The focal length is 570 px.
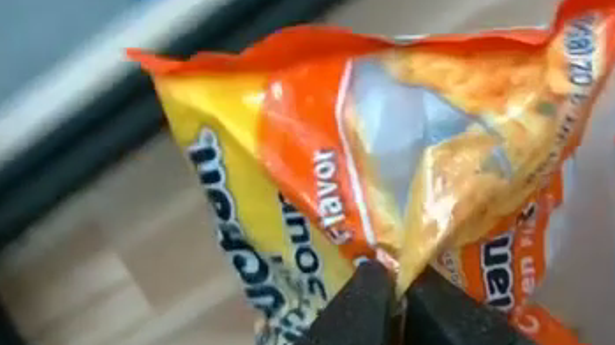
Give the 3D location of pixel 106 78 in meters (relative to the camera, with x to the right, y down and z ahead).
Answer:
(-0.066, -0.031, 0.193)

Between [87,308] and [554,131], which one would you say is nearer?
[554,131]

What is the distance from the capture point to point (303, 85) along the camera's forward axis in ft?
0.379

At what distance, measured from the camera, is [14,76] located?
108.4 cm

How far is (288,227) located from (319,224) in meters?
0.011

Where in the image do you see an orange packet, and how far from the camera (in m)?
[392, 155], 0.107 m

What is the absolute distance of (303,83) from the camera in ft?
0.379

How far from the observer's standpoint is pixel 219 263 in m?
0.203

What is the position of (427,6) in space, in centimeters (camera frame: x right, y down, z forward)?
(4.1, -5.7, 19.5)

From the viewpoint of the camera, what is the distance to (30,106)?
0.688ft

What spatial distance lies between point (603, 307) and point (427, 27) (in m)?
0.111

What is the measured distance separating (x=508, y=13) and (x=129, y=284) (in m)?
0.163

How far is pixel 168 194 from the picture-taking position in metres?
0.207

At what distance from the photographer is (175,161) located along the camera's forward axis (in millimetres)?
207

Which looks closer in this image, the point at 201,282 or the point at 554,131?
the point at 554,131

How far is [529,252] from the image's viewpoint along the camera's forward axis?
11.2cm

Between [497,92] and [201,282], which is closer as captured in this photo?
[497,92]

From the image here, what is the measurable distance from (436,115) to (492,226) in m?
0.023
